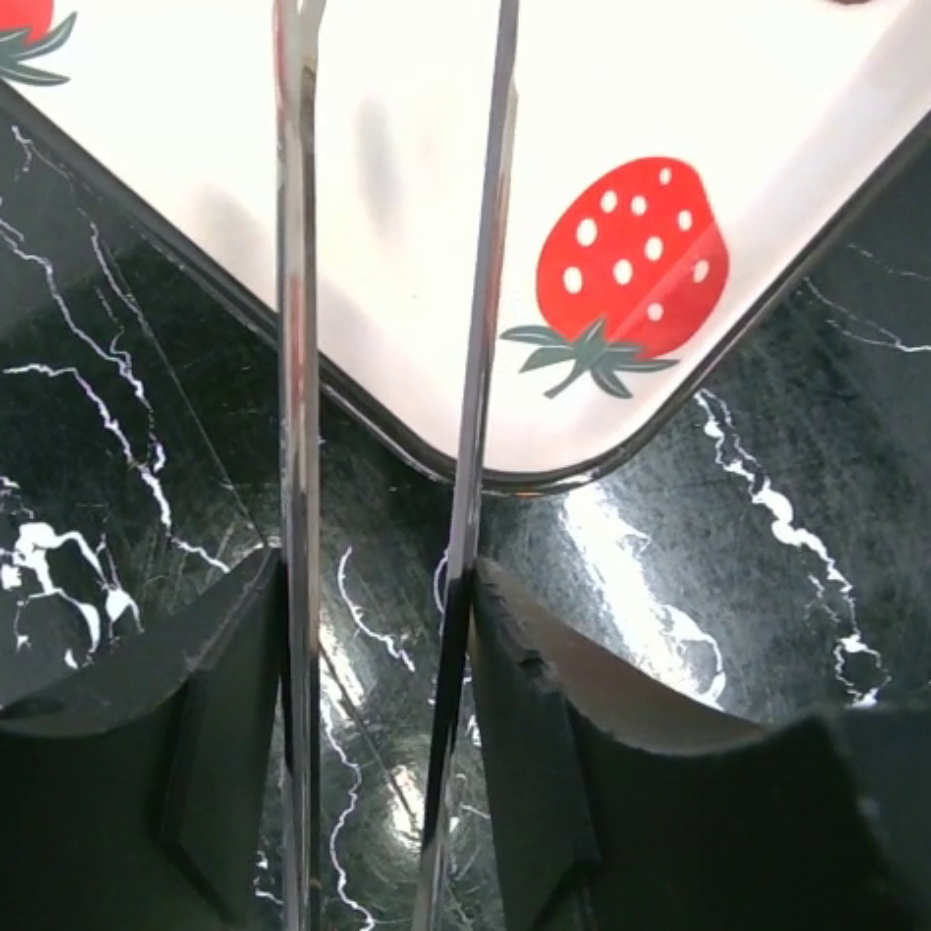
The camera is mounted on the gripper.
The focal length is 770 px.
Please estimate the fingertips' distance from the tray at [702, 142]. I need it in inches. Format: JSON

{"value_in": 5.3}

